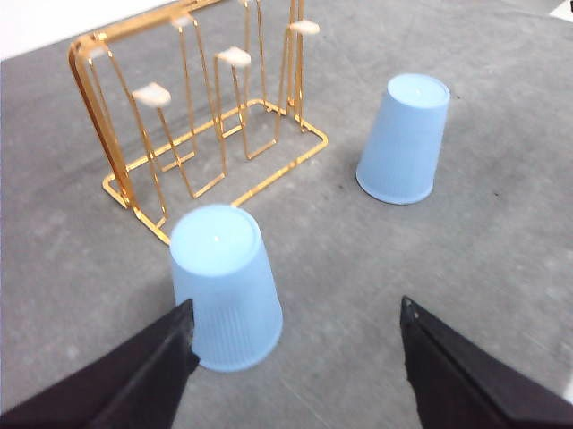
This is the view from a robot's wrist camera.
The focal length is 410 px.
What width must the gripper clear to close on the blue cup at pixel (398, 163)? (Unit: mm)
Best guess: 67 mm.
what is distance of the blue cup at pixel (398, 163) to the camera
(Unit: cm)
The depth is 39.9 cm.
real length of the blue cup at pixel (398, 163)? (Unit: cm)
Looks like 12.7 cm.
